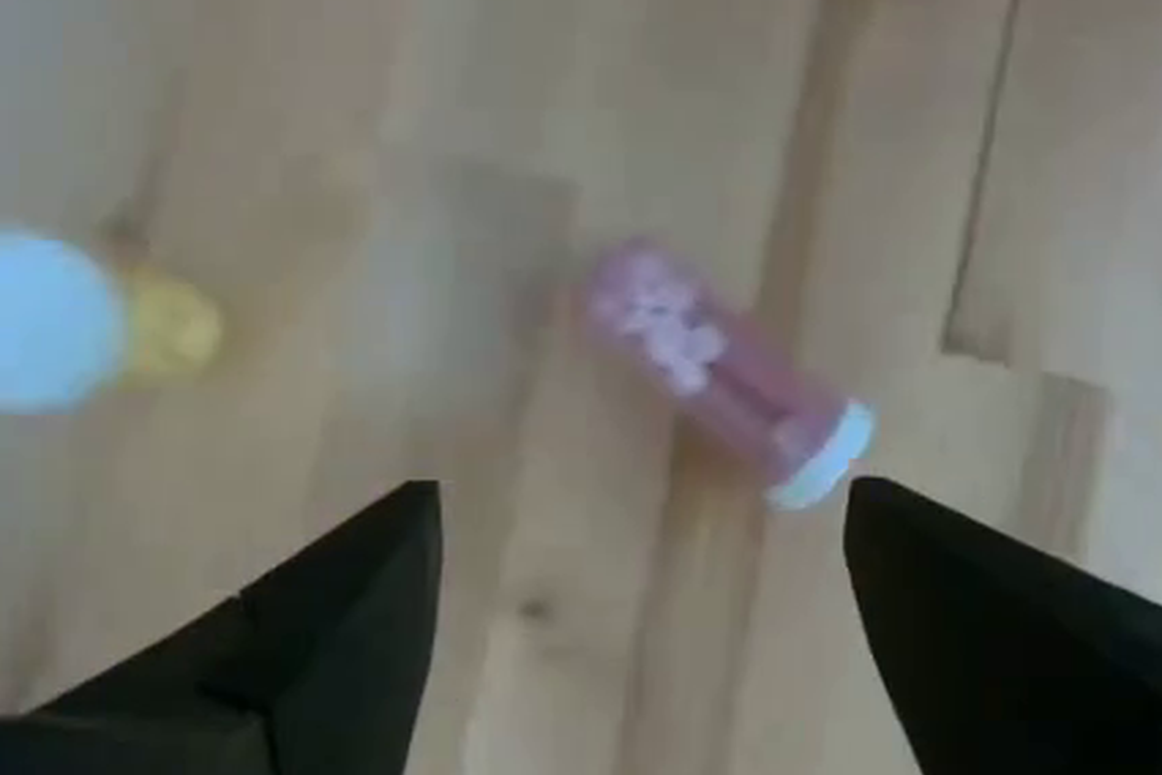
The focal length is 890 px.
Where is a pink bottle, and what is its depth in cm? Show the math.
Pixel: (724, 383)
Edge pixels: (686, 413), (756, 326)
Size in pixels = √((756 - 686)² + (413 - 326)²) = 112 px
Actual size ≈ 2.4 cm
Distance from the camera = focal length × actual size / size in pixels = 890 × 2.4 / 112 = 19.1 cm
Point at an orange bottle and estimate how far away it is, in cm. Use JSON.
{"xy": [36, 323], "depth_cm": 12.4}
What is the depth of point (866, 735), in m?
0.194
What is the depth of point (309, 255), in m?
0.182
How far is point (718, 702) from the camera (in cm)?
19.1
